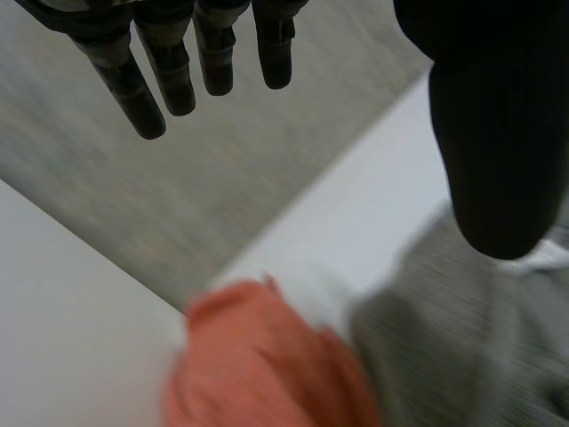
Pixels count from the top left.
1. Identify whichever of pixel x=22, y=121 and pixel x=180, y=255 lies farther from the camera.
pixel x=180, y=255
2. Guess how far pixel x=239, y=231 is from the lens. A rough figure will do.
0.63 meters
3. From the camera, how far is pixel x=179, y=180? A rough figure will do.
0.57 meters
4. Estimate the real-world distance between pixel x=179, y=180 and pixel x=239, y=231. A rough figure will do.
0.14 meters
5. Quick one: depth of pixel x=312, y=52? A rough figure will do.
0.58 meters
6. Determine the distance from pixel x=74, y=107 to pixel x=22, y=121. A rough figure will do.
0.07 meters
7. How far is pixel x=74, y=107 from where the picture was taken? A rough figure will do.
0.50 meters
